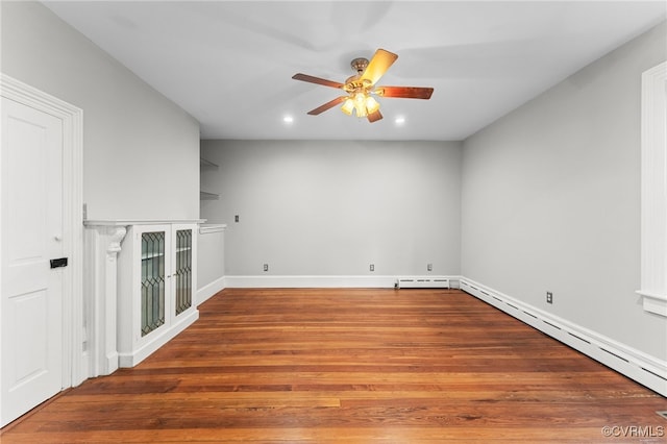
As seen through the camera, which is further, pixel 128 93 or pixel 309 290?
pixel 309 290

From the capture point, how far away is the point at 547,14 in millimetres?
1864

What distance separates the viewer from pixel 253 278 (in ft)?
15.9

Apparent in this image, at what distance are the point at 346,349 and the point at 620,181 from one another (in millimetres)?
2673

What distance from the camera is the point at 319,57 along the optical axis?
7.70ft

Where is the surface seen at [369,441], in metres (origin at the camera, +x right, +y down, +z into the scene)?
(0.20, 1.20, 1.53)

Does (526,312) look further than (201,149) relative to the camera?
No

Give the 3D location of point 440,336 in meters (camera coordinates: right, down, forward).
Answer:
(1.11, 1.19, 2.90)

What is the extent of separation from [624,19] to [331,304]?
151 inches

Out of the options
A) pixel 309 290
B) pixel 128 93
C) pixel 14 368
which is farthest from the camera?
pixel 309 290

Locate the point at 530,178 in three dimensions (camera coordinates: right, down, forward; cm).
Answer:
(231, -51, 327)

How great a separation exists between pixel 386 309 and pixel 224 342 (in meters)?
2.07

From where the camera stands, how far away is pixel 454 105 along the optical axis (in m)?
3.38

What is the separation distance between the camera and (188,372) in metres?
2.20

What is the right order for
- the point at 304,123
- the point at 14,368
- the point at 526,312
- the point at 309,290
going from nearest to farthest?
the point at 14,368 → the point at 526,312 → the point at 304,123 → the point at 309,290

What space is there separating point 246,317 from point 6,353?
205cm

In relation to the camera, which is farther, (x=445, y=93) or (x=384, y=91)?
(x=445, y=93)

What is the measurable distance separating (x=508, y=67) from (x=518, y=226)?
6.21 feet

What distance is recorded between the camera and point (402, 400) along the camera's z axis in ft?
6.11

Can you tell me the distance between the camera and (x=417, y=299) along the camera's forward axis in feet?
13.9

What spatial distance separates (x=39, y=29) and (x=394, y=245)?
4616 millimetres

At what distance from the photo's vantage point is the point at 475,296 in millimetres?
4395

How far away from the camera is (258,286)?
4.85 m
